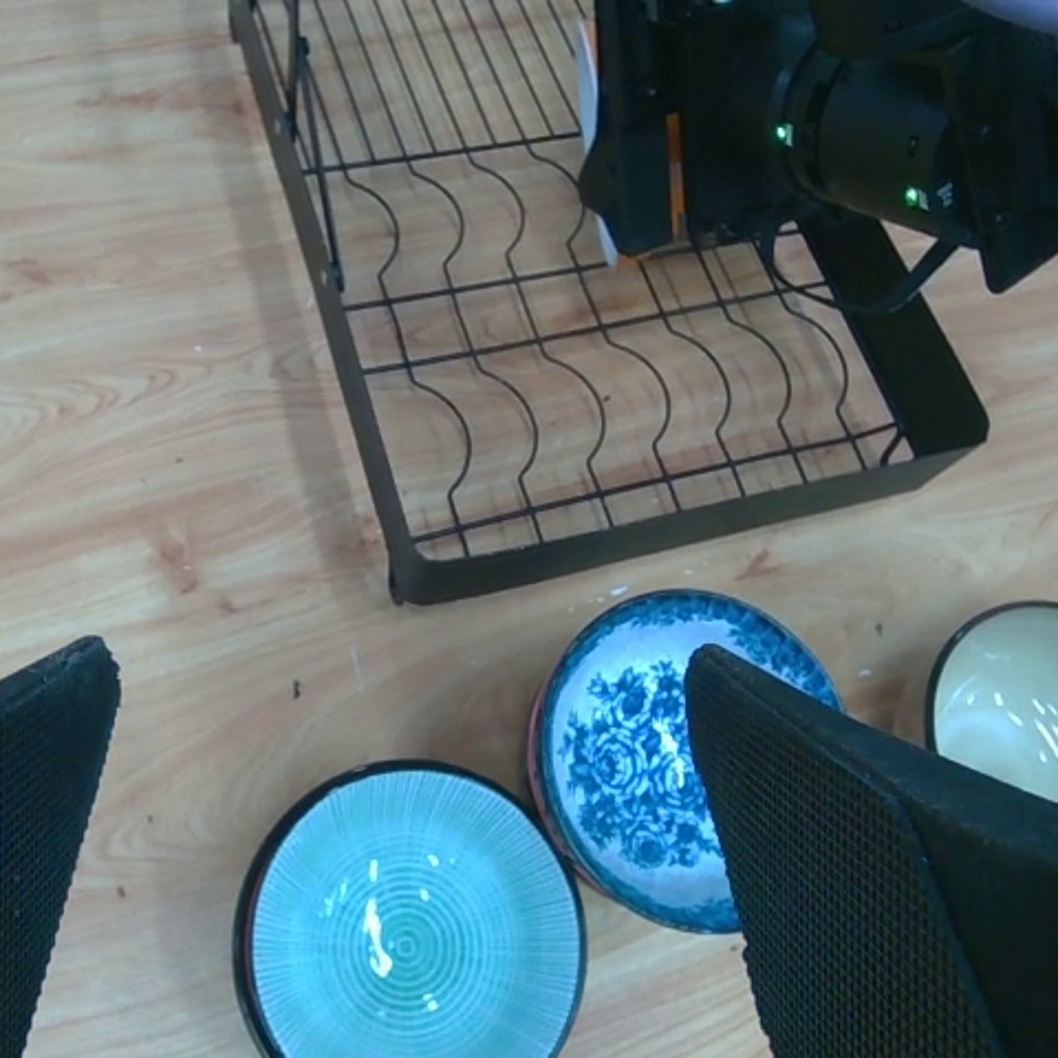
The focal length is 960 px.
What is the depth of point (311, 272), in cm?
47.6
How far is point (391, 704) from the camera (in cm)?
42.7
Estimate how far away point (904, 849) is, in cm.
8.5
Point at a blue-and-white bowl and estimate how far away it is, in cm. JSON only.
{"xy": [653, 761], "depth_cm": 37.9}
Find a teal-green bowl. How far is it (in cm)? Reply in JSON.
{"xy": [413, 924], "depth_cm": 33.5}
